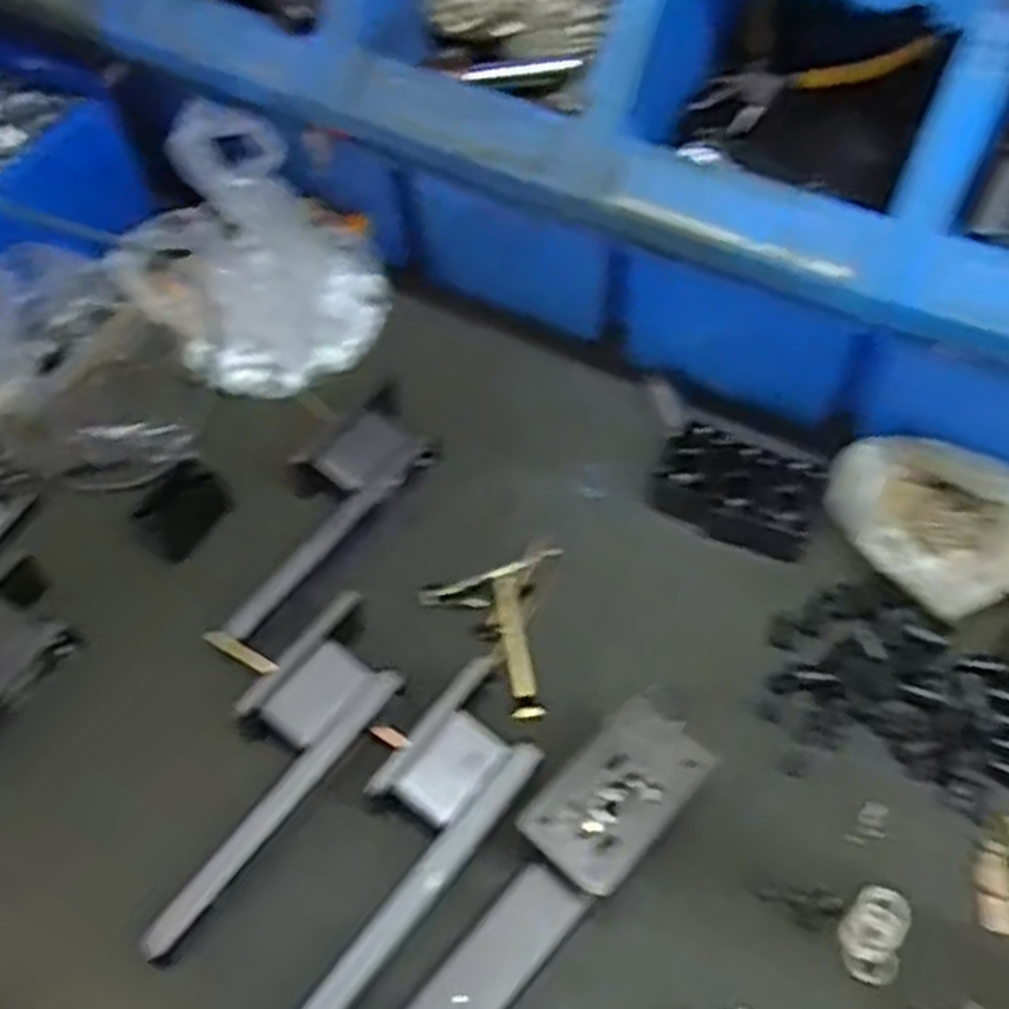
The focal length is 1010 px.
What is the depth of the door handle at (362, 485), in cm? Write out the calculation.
Edge pixels: (396, 396), (206, 641)
Physical size ≈ 18.2 cm
Apparent size = √((396 − 206)² + (641 − 396)²) = 310 px
Distance from the camera = focal length × physical size / apparent size = 1010 × 18.2 / 310 = 59.3 cm
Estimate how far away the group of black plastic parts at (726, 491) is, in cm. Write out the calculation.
Edge pixels: (656, 461), (817, 517)
Physical size ≈ 9.9 cm
Apparent size = √((817 − 656)² + (517 − 461)²) = 170 px
Distance from the camera = focal length × physical size / apparent size = 1010 × 9.9 / 170 = 58.8 cm
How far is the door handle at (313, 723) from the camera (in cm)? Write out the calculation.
Edge pixels: (389, 670), (142, 956)
Physical size ≈ 18.9 cm
Apparent size = √((389 − 142)² + (956 − 670)²) = 378 px
Distance from the camera = focal length × physical size / apparent size = 1010 × 18.9 / 378 = 50.5 cm
